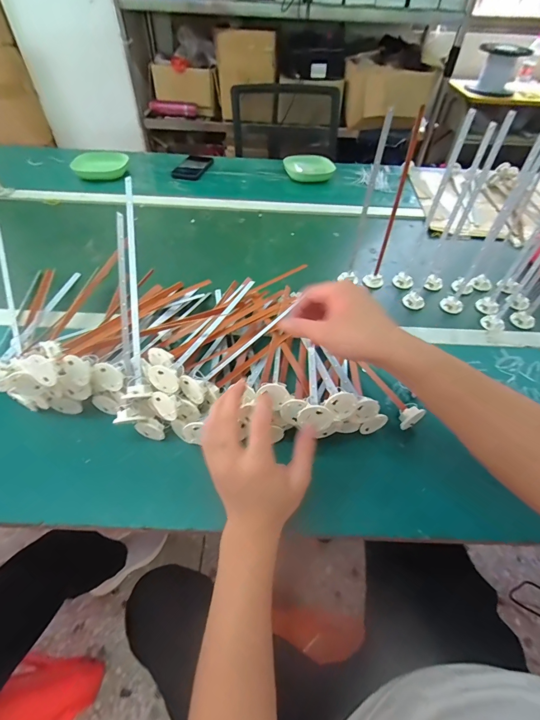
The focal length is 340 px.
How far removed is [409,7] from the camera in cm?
161.2

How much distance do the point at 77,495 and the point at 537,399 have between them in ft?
2.12

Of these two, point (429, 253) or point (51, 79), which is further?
point (51, 79)

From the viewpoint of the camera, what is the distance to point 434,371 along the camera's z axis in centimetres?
30.9

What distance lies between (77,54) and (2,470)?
238.7 cm

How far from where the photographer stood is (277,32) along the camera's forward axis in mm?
1720

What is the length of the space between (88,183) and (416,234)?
2.973 feet

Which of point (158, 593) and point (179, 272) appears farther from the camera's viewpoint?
point (179, 272)

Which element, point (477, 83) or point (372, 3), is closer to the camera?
point (372, 3)

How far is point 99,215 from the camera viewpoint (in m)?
0.88

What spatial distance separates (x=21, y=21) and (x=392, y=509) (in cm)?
266.5

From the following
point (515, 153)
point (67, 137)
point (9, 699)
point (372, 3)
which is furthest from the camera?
point (67, 137)

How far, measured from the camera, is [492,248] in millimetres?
783

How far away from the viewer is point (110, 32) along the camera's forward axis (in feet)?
5.70

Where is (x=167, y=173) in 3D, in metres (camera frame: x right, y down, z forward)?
(-0.302, -0.547, 0.990)

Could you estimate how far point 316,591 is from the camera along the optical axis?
93.1cm

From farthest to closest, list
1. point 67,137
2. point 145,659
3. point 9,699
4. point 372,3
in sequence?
point 67,137, point 372,3, point 9,699, point 145,659

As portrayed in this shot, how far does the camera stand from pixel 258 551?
32.5cm

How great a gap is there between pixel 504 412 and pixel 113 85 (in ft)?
8.43

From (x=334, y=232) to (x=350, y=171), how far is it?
366 mm

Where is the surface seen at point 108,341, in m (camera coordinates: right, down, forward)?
(-0.229, -0.026, 0.478)

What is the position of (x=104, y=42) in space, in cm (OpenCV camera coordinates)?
(-87.1, -167.4, 177.7)

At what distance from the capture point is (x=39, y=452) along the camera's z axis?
0.43 metres
